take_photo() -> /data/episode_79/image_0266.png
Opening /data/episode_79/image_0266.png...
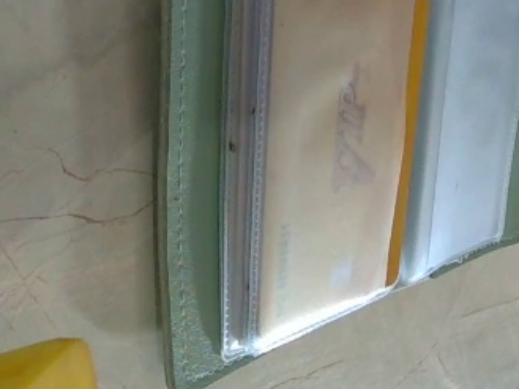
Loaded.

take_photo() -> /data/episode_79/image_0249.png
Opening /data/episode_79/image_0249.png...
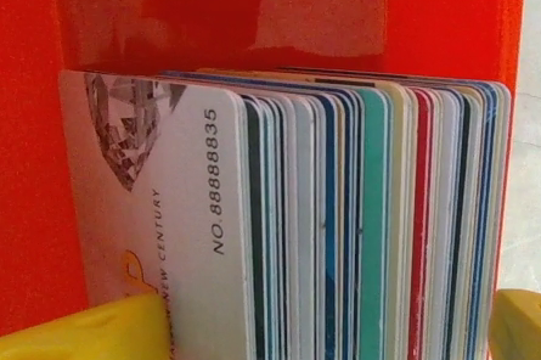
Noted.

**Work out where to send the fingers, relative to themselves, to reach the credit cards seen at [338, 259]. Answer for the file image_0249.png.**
right 0.2 cm, up 2.0 cm and back 0.6 cm

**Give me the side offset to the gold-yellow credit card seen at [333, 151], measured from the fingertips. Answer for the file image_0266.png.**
right 0.4 cm

